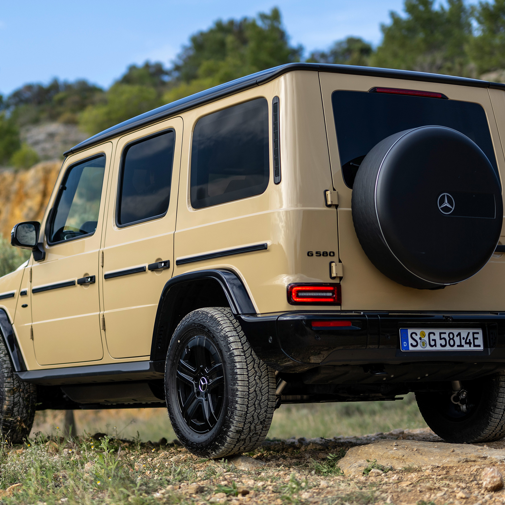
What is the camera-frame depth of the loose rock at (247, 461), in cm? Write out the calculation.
Opposite edges: (229, 460), (265, 465)
Real size across the view ≈ 19.7 cm
Size in pixels = sqrt((265 - 229)^2 + (465 - 460)^2) = 36 px
Focal length ≈ 730 px
Distance from the camera = focal length * real size / size in pixels = 730 * 19.7 / 36 = 399.5 cm
